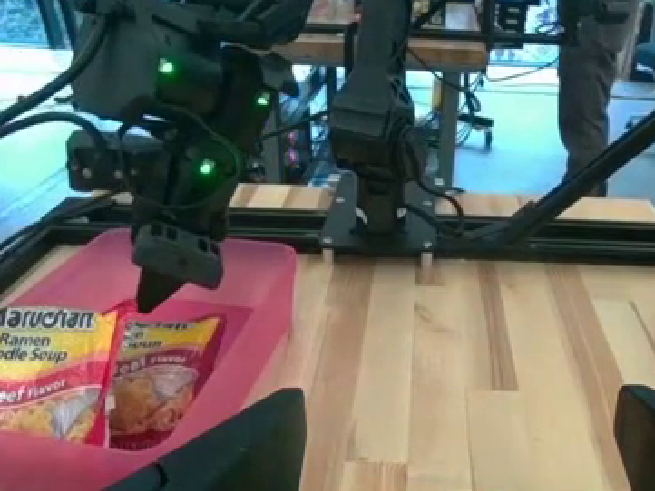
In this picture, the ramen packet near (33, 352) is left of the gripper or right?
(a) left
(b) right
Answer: a
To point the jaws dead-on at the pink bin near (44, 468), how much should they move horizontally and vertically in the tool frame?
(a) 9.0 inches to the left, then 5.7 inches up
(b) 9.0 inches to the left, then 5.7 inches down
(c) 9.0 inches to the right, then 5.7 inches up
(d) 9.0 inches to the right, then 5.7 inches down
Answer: b
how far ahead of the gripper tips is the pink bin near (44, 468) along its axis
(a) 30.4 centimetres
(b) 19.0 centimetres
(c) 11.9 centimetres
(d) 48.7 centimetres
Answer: b
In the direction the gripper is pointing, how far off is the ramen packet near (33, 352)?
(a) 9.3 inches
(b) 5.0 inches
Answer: a
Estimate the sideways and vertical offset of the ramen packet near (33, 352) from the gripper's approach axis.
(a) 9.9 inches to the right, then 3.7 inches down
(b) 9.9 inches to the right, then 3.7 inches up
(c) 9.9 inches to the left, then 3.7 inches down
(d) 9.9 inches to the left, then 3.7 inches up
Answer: c
